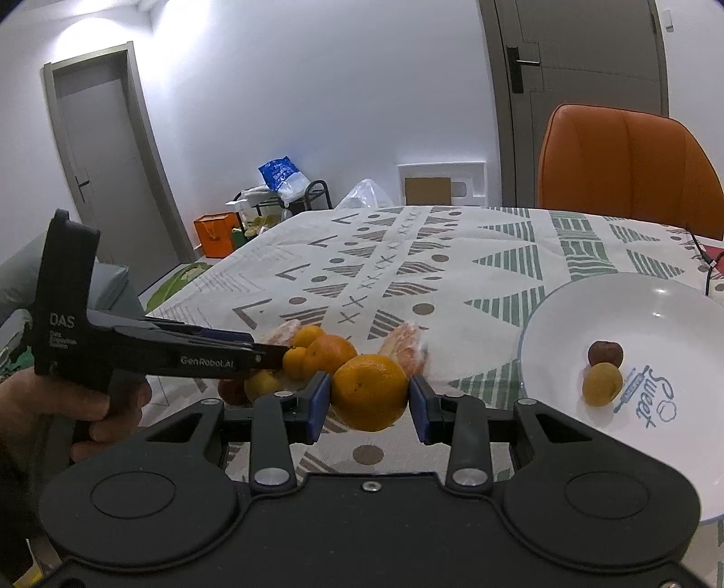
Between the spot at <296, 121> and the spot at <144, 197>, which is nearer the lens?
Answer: the spot at <296, 121>
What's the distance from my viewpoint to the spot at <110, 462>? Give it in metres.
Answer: about 0.05 metres
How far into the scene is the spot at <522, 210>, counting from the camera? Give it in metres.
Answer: about 0.45 metres
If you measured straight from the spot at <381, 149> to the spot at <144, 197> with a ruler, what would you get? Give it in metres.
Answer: about 1.96 metres
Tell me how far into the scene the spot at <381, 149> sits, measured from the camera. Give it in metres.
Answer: about 1.68 metres
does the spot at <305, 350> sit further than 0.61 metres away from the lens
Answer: nope
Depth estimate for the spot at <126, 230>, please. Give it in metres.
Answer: about 2.09 metres
